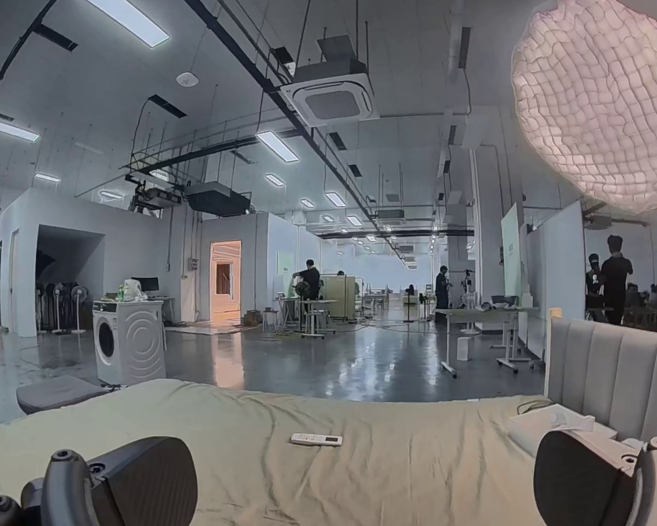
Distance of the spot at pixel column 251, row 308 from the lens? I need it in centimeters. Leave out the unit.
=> 759.6
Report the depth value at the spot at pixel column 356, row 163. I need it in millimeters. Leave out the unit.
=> 8153
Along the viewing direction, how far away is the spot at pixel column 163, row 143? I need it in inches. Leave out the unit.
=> 278.0
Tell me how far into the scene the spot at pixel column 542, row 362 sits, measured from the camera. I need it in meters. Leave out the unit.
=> 3.018
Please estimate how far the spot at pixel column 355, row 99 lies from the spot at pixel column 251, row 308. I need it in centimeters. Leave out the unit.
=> 566.6
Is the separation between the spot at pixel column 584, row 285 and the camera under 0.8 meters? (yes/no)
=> no
